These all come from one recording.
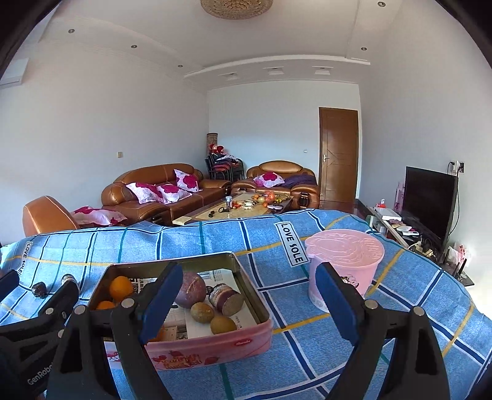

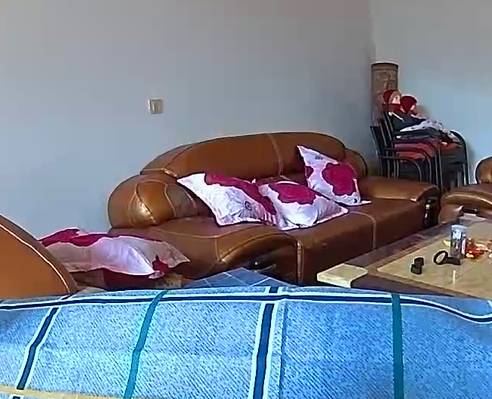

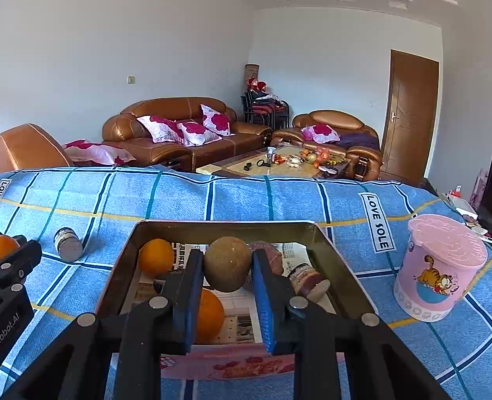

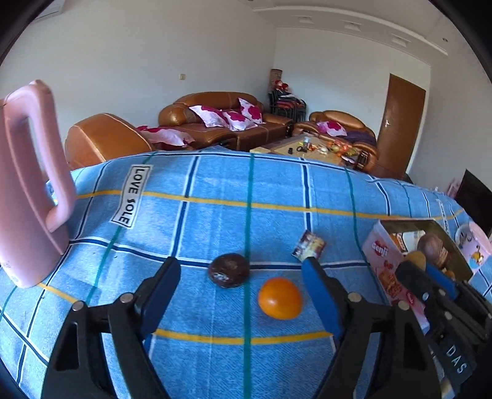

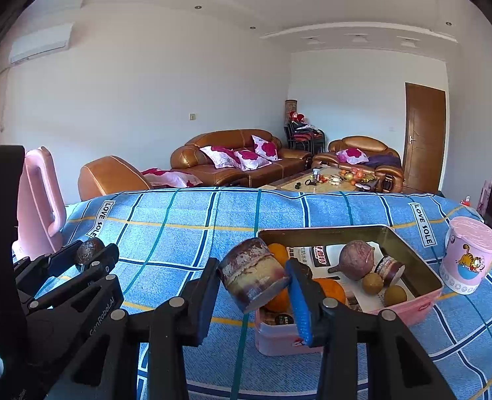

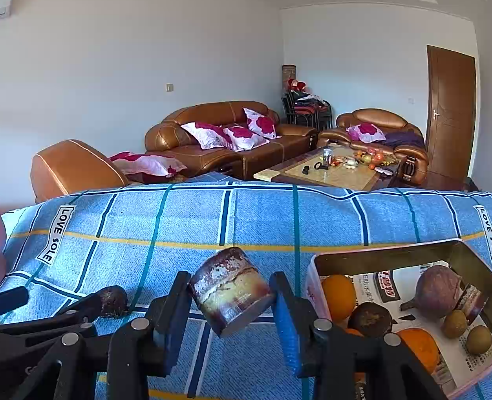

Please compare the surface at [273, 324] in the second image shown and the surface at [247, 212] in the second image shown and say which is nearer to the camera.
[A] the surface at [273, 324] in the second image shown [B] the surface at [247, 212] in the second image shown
[A]
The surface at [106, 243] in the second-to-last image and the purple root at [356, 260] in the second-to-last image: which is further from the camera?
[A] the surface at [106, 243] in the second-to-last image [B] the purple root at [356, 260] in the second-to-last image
[A]
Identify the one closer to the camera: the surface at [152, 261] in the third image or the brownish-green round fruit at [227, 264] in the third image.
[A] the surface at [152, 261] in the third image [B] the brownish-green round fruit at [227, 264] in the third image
[B]
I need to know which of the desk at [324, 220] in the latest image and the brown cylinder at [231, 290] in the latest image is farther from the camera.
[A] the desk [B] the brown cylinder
[A]
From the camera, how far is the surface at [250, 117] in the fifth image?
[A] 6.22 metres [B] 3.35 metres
[B]
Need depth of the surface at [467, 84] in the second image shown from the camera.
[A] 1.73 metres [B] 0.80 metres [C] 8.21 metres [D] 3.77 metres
[D]
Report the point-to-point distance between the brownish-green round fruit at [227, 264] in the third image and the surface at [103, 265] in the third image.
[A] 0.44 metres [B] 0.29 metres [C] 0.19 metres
[C]
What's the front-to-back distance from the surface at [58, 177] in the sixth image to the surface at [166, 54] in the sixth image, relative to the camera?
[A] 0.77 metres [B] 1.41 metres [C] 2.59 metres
[B]
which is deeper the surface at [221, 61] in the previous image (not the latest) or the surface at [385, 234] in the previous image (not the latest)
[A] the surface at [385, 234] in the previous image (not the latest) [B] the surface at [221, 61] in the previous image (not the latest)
[B]
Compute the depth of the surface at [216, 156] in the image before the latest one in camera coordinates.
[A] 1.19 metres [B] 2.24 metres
[B]
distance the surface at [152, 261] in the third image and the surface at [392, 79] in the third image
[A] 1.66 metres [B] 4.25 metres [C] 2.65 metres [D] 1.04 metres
[B]
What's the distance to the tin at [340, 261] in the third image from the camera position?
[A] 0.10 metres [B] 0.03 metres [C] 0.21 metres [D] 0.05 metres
[C]
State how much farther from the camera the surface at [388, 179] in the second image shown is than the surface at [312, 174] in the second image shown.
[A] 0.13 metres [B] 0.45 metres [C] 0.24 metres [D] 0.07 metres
[B]
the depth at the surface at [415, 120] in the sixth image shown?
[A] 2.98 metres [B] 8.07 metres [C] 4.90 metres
[A]
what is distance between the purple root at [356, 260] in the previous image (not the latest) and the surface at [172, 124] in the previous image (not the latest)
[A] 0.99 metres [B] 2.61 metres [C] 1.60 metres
[B]
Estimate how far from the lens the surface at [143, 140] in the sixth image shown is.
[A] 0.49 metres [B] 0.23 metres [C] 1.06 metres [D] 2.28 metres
[D]
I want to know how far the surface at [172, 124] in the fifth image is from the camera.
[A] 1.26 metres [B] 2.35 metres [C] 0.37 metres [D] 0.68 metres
[B]
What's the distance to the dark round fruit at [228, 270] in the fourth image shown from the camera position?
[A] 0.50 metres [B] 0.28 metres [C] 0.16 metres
[C]
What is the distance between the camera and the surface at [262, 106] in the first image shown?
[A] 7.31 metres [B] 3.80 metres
[B]
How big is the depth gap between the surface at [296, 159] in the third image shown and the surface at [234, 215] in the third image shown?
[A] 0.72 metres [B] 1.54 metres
[B]
